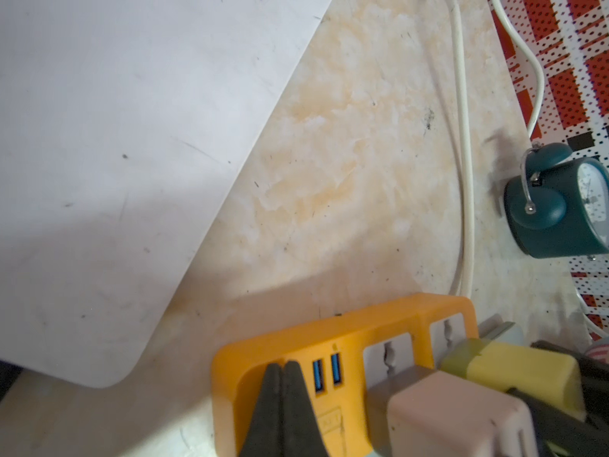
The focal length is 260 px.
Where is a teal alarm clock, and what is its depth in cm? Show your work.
Position in the image: (561, 198)
Edges: (556, 143), (563, 256)
Apparent size = √((563 − 556)² + (256 − 143)²) = 113 px
Real size ≈ 9.8 cm
Depth = focal length × real size ÷ apparent size = 260 × 9.8 ÷ 113 = 22.5 cm
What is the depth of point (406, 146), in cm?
20.1
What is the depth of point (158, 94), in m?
0.104
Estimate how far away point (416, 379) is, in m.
0.118
